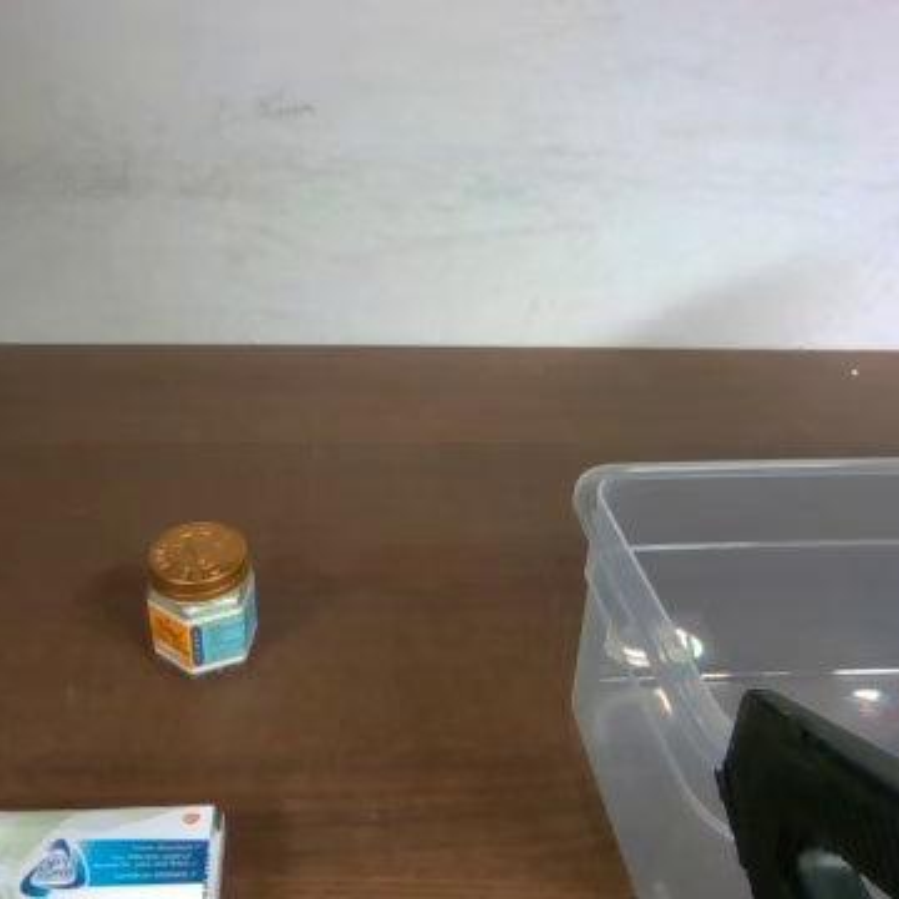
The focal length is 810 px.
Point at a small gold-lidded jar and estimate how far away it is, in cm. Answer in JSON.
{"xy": [203, 578], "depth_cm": 31.8}
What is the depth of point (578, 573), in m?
0.398
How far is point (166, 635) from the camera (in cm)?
33.1
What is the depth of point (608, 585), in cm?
25.0
